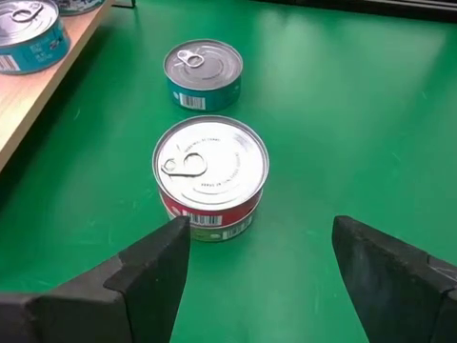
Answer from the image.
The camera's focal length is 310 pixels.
- am i left of the bluish-sided tin at (204, 62)
- Nope.
- gripper to the blue-and-red-labelled tin at (10, 29): go left or go right?
- left
- If I'm looking through this camera, how far away is the blue-and-red-labelled tin at (10, 29)? A rough figure will do.
- Depth: 29 centimeters.
- What's the depth of the bluish-sided tin at (204, 62) in this frame? A rough figure will do.
- Approximately 34 centimeters.
